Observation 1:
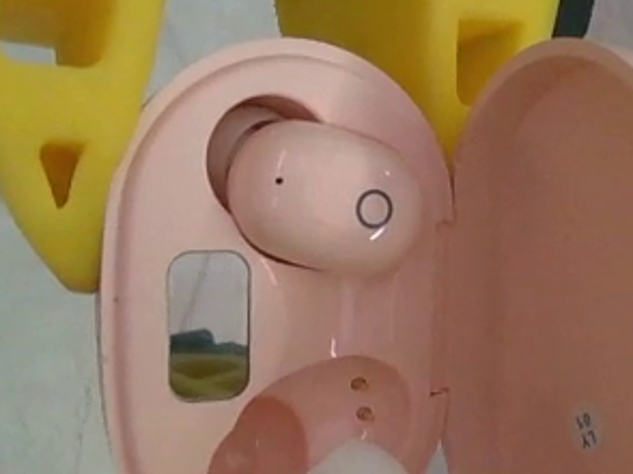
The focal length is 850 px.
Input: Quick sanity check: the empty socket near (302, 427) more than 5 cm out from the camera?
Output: Yes
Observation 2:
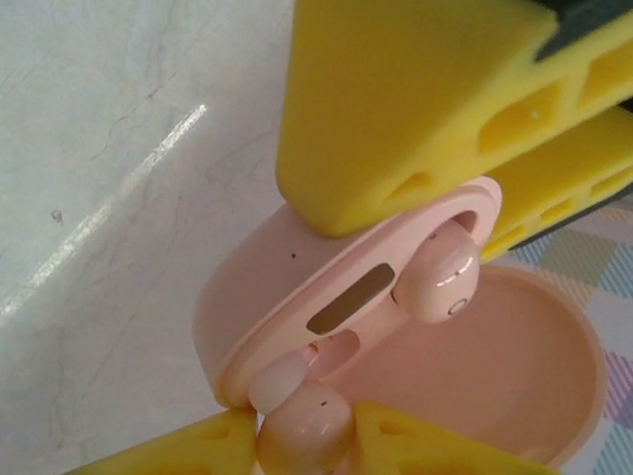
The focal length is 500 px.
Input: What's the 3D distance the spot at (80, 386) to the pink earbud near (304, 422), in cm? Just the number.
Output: 29.3
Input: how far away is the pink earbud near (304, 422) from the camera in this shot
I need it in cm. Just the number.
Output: 7.9
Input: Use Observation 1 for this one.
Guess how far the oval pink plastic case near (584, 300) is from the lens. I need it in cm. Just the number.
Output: 8.4
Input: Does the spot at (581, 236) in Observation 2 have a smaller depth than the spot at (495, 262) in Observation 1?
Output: No
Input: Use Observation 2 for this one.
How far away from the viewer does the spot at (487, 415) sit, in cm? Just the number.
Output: 9.5
